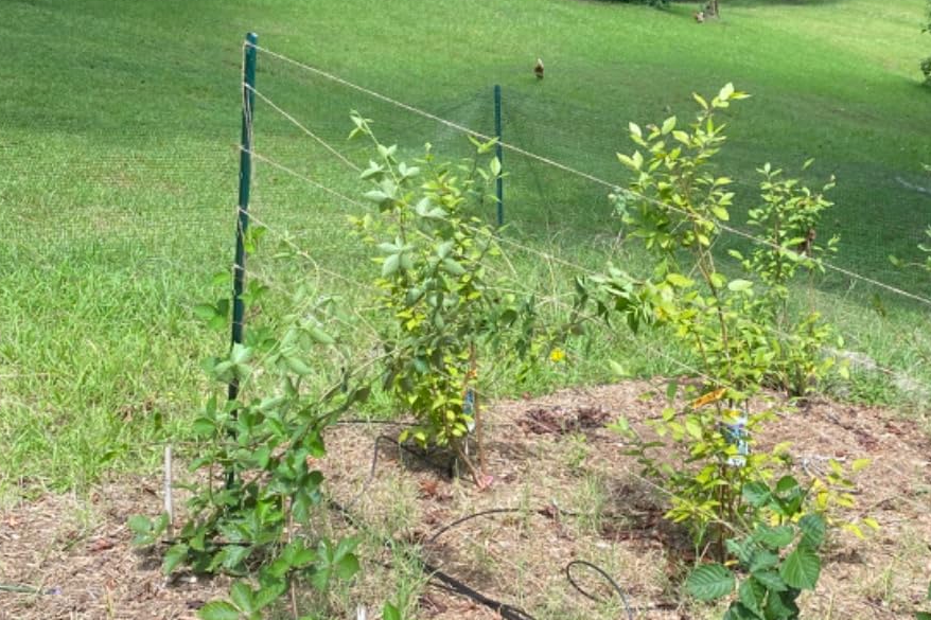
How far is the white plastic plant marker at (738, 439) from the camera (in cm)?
290.2
